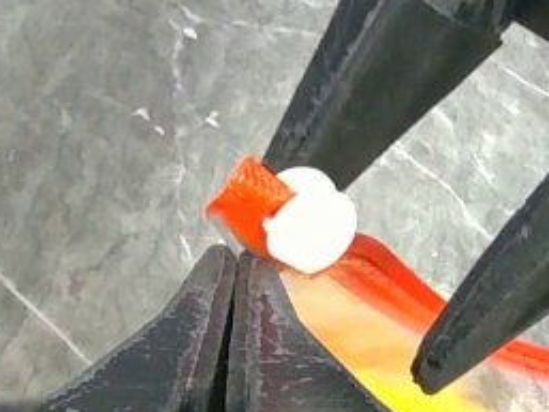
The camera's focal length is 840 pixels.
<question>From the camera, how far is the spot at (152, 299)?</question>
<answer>about 0.422m</answer>
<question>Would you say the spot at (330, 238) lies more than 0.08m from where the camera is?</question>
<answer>yes</answer>
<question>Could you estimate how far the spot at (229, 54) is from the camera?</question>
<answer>about 0.533m</answer>
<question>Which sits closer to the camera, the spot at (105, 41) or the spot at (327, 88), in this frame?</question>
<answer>the spot at (327, 88)</answer>
